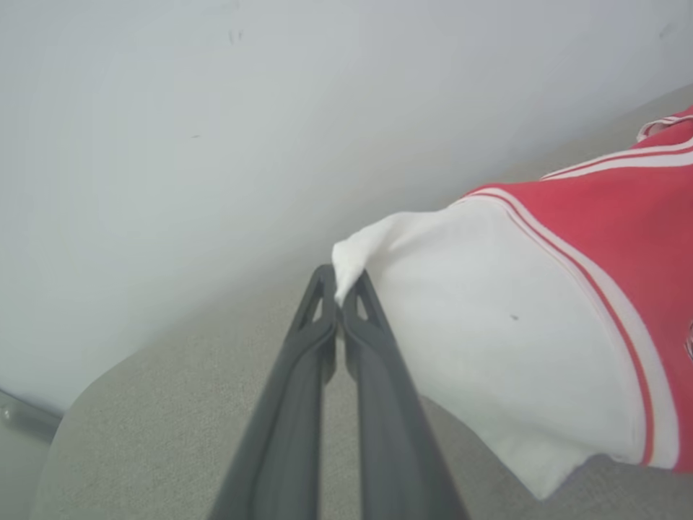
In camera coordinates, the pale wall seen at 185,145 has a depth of 47.6 cm.
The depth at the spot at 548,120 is 61.1 cm.
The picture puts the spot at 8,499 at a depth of 55.4 cm.
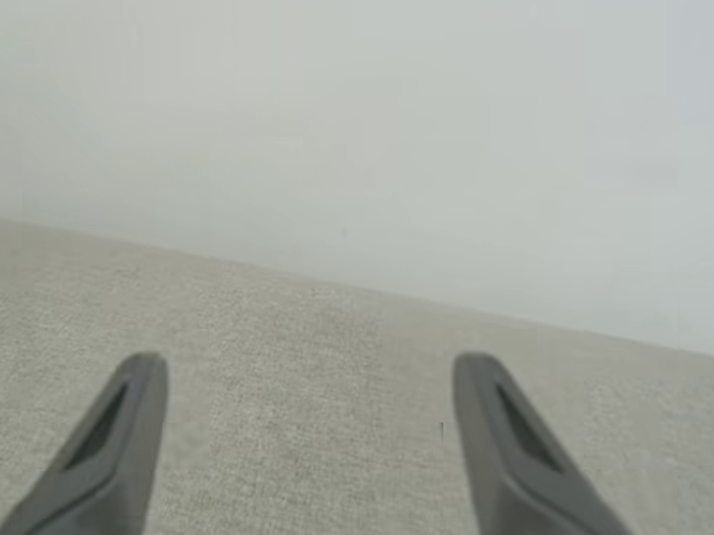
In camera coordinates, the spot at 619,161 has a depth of 59.2 cm.
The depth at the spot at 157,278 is 41.8 cm.
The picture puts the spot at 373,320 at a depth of 41.6 cm.
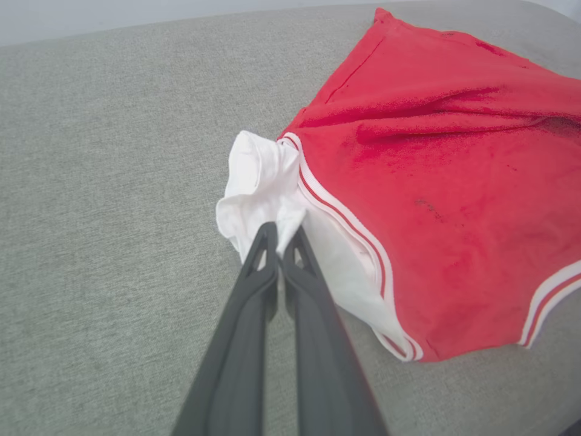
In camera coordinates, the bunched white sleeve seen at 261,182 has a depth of 14.8 cm.
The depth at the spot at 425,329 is 16.3 cm.
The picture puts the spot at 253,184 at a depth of 14.8 cm.
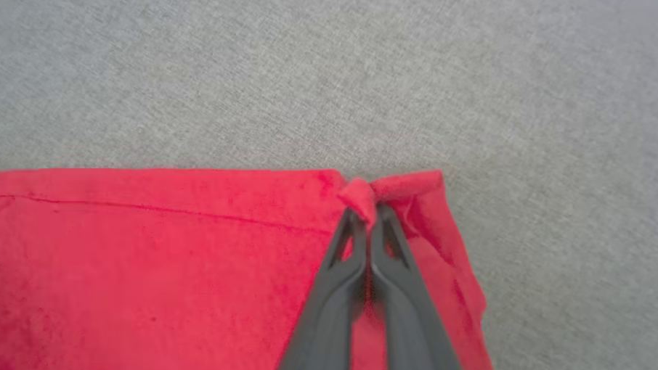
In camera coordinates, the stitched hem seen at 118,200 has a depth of 17.4 cm.
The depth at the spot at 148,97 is 19.1 cm.
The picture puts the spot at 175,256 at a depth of 16.7 cm.
